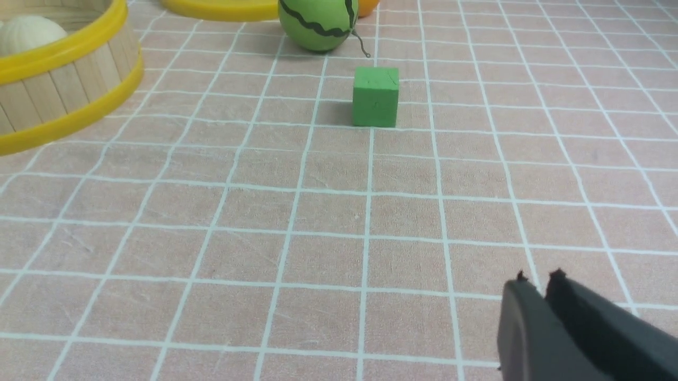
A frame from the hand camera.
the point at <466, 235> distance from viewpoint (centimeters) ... 30.1
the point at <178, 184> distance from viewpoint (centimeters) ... 33.3
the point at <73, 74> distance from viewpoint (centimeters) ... 35.8
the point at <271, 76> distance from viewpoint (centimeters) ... 44.7
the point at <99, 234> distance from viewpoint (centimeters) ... 29.8
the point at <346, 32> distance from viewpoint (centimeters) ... 45.6
